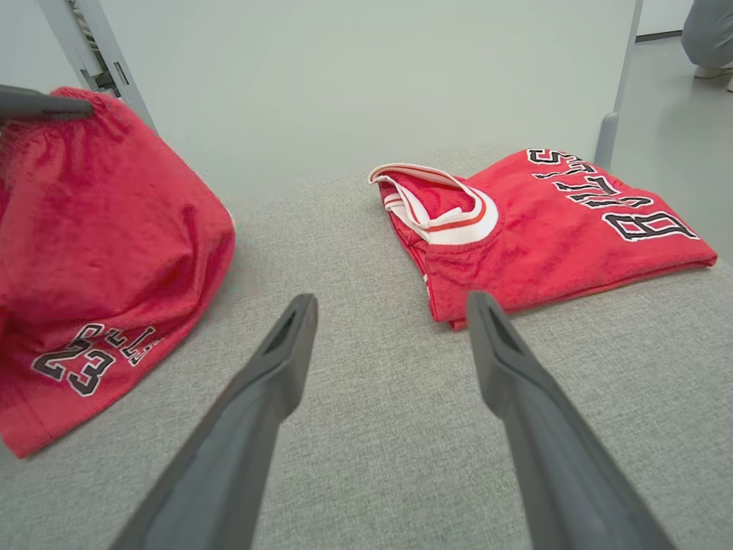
Tell me how far into the scene the red shorts at pixel (66, 260) sits, measured from the camera. [inches] Reply in plain English. Answer: That's 8.4 in.
For this photo, is the point at (631, 153) or the point at (237, 100) closer to the camera? Reply in plain English. Answer: The point at (237, 100), it seems.
Estimate depth: the point at (285, 50). [inches] Reply in plain English. Answer: The depth is 24.9 in.
